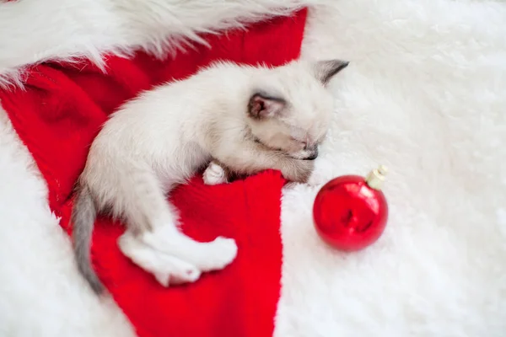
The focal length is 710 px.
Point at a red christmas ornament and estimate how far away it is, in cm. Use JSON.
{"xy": [352, 211], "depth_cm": 48.8}
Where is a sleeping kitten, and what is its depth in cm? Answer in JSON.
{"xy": [188, 146], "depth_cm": 58.5}
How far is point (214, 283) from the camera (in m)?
0.510
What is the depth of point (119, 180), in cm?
54.6
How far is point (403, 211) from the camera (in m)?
0.543
